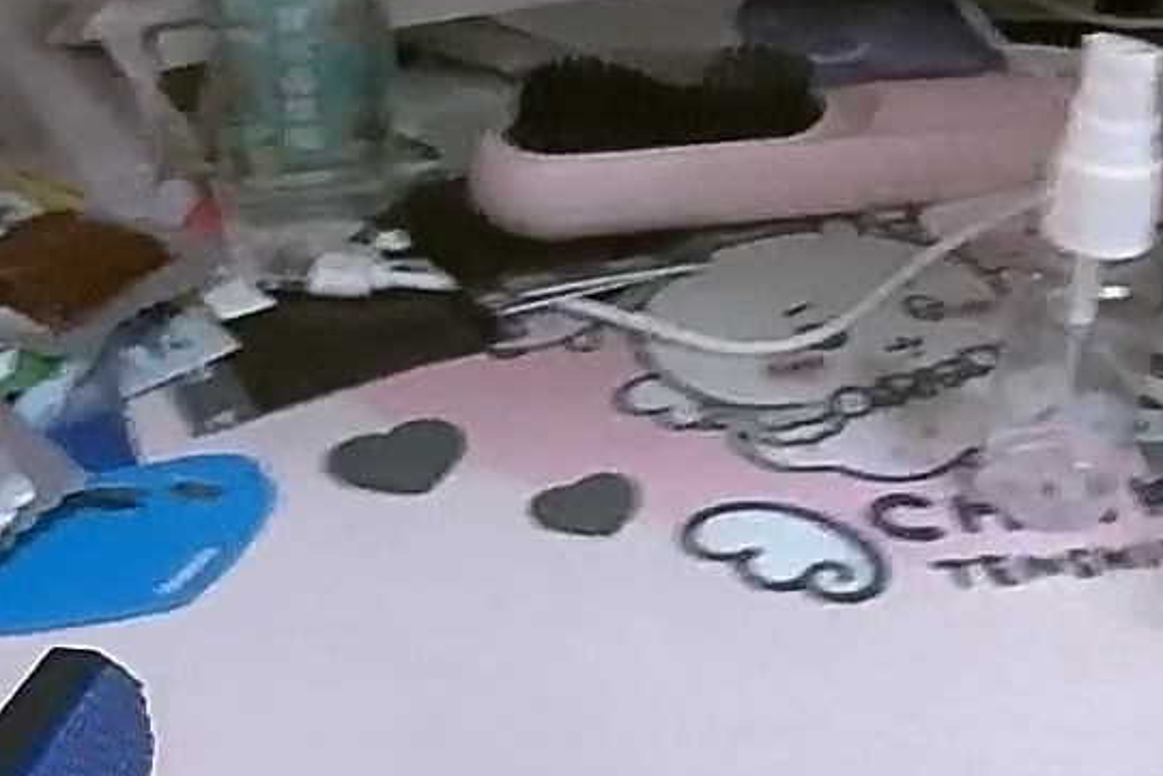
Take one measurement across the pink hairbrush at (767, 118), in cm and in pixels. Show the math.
Real span ≈ 4.7 cm
Edge pixels: (764, 49), (772, 217)
Span in pixels = √((772 − 764)² + (217 − 49)²) = 168 px
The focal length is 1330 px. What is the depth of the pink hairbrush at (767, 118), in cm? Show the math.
Distance = focal length × real span ÷ span in pixels = 1330 × 4.7 ÷ 168 = 37.2 cm
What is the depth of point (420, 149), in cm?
37.7
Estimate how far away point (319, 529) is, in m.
0.255
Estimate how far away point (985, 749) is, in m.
0.209
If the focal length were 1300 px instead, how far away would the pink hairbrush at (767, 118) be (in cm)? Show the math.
Distance = focal length × real span ÷ span in pixels = 1300 × 4.7 ÷ 168 = 36.4 cm
